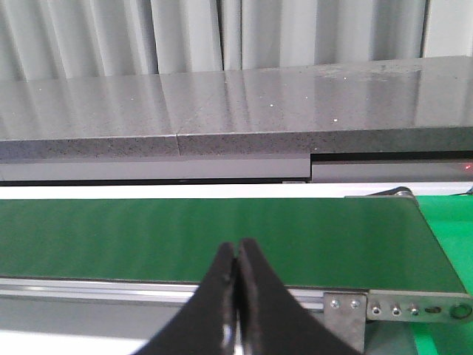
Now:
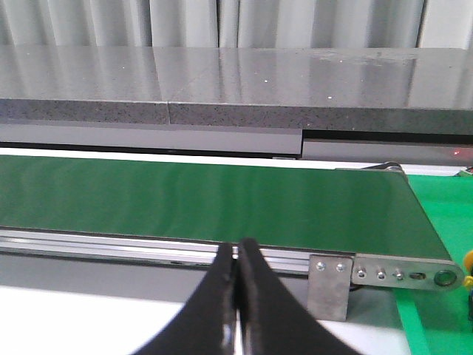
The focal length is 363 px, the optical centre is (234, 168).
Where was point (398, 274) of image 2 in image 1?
[413, 308]
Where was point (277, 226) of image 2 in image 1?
[290, 263]
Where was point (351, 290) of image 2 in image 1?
[367, 326]
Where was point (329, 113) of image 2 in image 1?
[335, 136]
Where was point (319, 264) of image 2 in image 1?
[333, 302]
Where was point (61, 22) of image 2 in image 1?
[70, 56]
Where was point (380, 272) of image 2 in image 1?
[394, 308]
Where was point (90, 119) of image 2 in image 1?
[102, 155]
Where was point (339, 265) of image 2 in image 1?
[353, 302]
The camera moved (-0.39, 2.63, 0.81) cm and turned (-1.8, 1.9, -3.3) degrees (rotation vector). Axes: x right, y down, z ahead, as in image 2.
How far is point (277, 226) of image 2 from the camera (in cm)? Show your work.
In image 1: (290, 263)
Lens distortion: small
Corrected for the turn = (290, 263) rotated by (1.8, -1.9, 3.3) degrees = (272, 253)
Disparity in y = 253 - 226 = 27 px
Pixels from centre = 253 - 168 = 85 px
Depth = (focal length * move down - pixels from centre * move ahead) / disparity = (363 * 2.63 - 85 * 0.81) / 27 = (954.69 - 68.85) / 27 = 885.84 / 27 = 32.8 cm
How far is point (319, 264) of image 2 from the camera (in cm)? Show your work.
In image 1: (333, 302)
Lens distortion: small
Corrected for the turn = (333, 302) rotated by (1.8, -1.9, 3.3) degrees = (312, 293)
Disparity in y = 293 - 264 = 29 px
Pixels from centre = 293 - 168 = 125 px
Depth = (focal length * move down - pixels from centre * move ahead) / disparity = (363 * 2.63 - 125 * 0.81) / 29 = (954.69 - 101.25) / 29 = 853.44 / 29 = 29.4 cm
